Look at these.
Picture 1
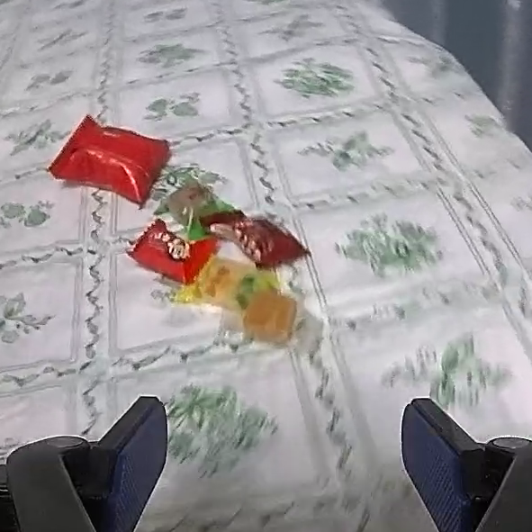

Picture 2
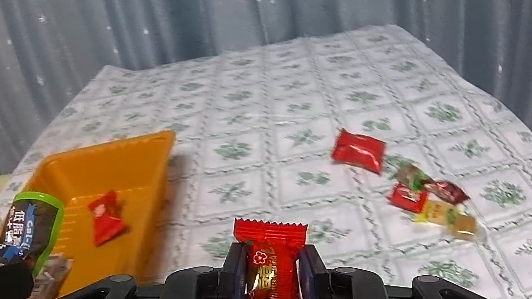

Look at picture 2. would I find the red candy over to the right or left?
right
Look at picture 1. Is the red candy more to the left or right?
left
